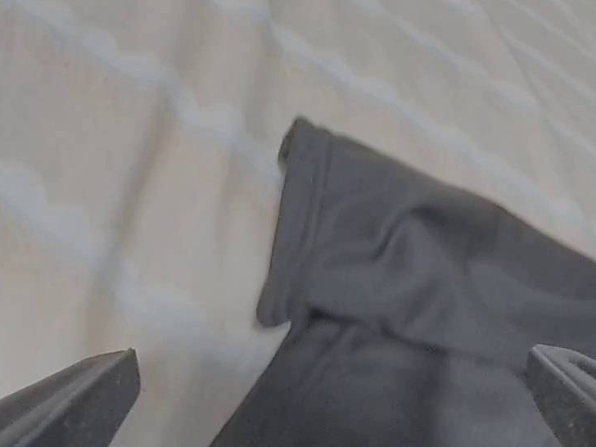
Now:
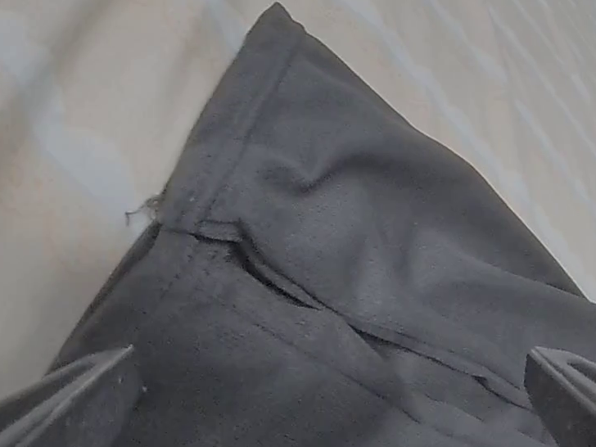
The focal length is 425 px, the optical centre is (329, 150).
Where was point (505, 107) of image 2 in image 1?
[541, 133]
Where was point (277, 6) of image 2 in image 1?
[299, 119]
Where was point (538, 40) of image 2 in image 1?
[563, 45]
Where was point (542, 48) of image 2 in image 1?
[570, 52]
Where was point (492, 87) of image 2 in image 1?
[523, 117]
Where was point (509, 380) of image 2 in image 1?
hidden
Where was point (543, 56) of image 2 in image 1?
[572, 61]
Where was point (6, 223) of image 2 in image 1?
hidden
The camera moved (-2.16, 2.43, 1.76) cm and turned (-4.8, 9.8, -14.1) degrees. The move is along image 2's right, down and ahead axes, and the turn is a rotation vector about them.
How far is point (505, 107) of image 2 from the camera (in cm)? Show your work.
Same point in image 1: (541, 133)
Lens distortion: too large to triangulate
Depth by eye ~ 28.3 cm
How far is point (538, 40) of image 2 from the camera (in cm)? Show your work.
Same point in image 1: (563, 45)
Lens distortion: too large to triangulate
Depth by eye ~ 38.7 cm
